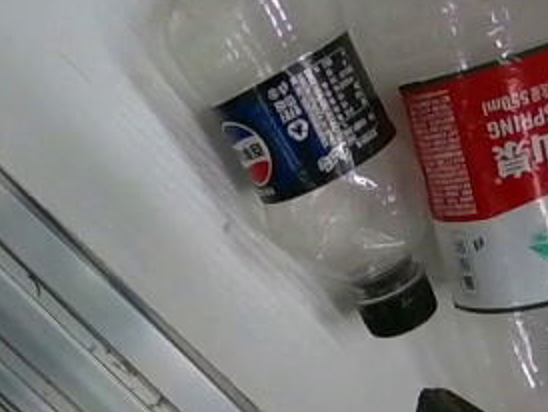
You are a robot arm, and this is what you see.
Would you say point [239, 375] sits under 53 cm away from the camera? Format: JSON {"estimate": true}
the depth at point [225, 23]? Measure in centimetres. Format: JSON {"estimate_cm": 27.4}
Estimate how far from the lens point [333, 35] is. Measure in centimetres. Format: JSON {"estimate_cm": 27.7}
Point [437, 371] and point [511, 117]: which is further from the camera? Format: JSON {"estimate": "point [437, 371]"}
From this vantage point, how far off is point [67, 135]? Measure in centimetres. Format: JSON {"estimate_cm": 31.1}
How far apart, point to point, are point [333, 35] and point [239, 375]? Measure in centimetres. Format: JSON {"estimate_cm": 14.5}
